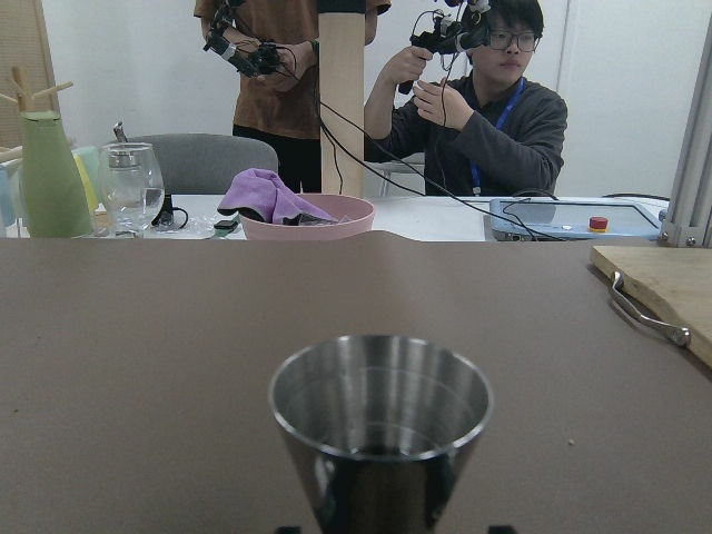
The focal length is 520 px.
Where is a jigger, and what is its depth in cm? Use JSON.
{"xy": [382, 416], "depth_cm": 13.2}
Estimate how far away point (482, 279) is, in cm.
47.9
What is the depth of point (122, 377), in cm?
32.2
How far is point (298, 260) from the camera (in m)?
0.523
